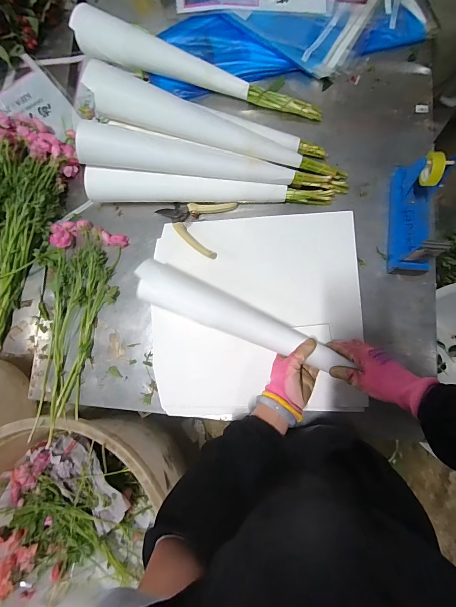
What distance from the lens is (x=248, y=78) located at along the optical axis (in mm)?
675

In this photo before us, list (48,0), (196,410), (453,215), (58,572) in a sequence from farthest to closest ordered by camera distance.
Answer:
(453,215) > (58,572) > (48,0) > (196,410)

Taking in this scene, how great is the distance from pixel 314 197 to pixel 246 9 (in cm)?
47.2

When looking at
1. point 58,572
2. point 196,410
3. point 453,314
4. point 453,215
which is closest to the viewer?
point 196,410

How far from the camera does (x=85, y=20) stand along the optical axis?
64.7cm

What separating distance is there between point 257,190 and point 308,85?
284mm

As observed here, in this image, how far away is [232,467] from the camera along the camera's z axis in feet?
1.203

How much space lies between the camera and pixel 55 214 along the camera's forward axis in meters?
0.659

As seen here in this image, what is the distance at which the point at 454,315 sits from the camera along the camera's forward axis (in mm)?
1205

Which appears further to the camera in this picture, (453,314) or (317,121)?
(453,314)

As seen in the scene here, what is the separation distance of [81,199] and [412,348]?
76.8 cm

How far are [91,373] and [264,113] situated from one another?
0.663 metres

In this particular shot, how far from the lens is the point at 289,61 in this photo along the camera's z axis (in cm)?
64.3

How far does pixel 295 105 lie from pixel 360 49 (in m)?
0.192

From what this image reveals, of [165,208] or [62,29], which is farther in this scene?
[62,29]

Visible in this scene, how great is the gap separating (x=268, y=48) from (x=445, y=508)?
1672mm

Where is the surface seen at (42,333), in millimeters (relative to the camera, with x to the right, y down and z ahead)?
(-397, 65, 652)

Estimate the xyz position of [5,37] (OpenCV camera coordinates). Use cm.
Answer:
(-52.6, -62.8, 72.1)

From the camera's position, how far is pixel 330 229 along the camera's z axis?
591mm

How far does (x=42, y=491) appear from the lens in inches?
41.07

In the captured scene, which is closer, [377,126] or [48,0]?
[377,126]

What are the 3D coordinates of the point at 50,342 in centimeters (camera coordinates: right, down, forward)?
(-37.3, 8.3, 64.3)

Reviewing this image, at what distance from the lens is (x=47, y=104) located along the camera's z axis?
0.714 m
